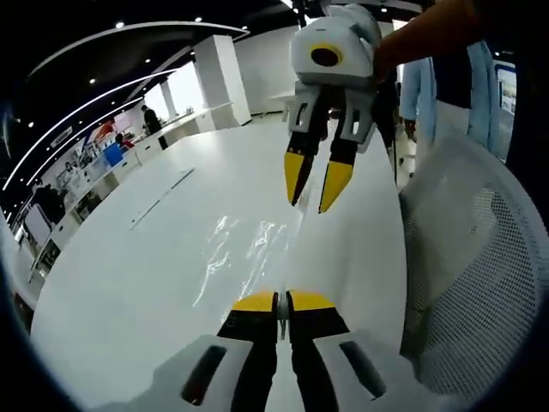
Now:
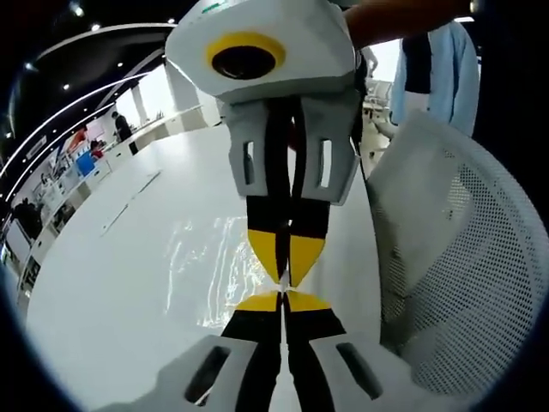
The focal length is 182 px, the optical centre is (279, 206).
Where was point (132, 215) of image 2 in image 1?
[164, 210]
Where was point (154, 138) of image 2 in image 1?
[185, 134]
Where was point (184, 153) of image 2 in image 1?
[219, 151]
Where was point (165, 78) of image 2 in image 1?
[195, 75]
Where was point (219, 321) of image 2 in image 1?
hidden
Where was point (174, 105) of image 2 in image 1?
[204, 101]
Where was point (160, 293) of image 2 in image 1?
[192, 291]
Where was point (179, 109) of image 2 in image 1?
[209, 105]
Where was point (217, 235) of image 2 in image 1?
[254, 238]
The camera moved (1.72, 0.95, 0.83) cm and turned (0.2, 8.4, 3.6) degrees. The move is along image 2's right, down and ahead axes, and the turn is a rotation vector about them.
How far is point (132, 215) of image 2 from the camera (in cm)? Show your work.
Same point in image 1: (164, 210)
Lens distortion: too large to triangulate
Depth by eye ≈ 33.9 cm
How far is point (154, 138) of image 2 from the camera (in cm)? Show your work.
Same point in image 1: (185, 134)
Lens distortion: too large to triangulate
Depth by eye ≈ 252.9 cm
